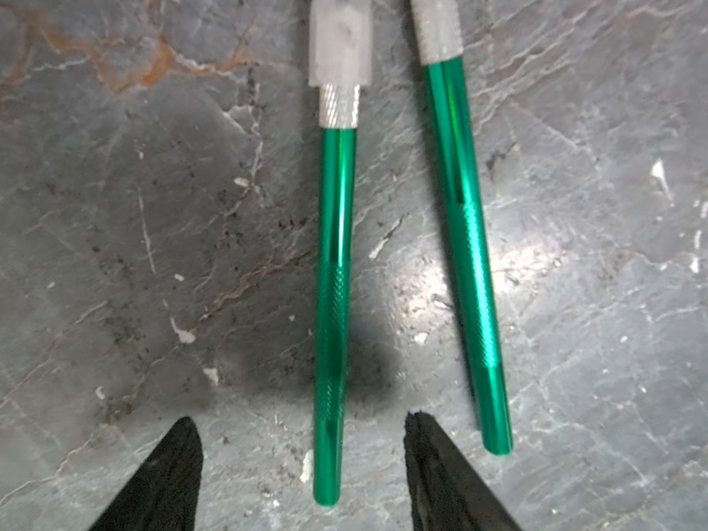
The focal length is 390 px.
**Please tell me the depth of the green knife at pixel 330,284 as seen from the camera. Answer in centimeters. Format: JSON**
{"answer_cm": 9.0}

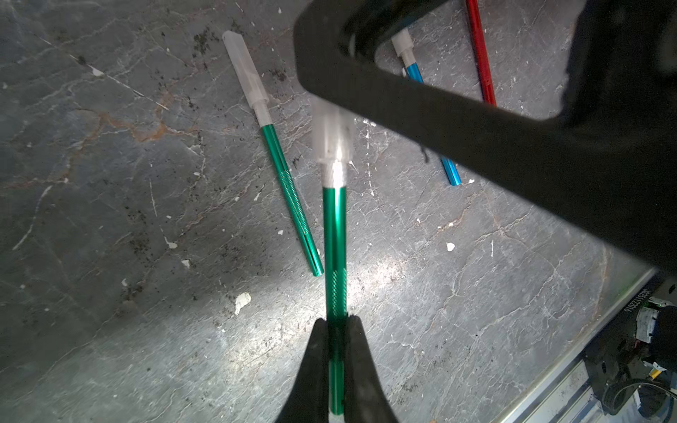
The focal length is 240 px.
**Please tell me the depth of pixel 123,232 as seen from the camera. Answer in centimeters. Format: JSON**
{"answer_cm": 12.8}

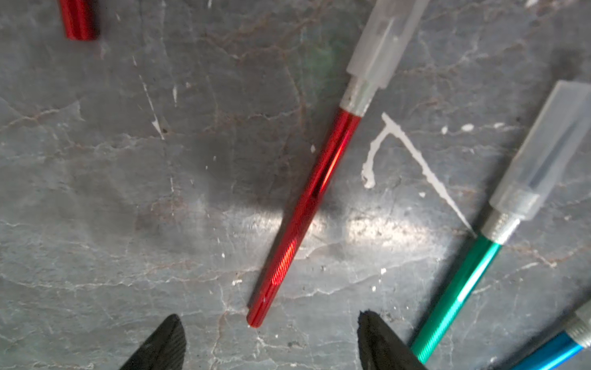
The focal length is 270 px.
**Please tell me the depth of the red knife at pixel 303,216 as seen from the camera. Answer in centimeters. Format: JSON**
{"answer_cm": 9.6}

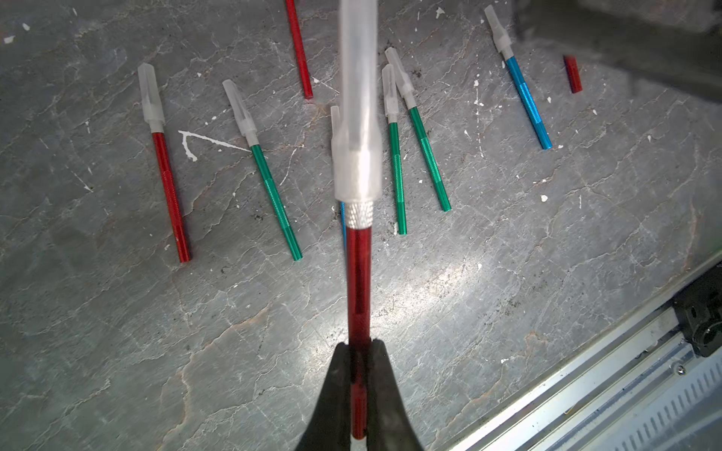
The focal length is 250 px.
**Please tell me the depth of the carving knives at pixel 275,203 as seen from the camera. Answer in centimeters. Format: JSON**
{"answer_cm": 20.6}

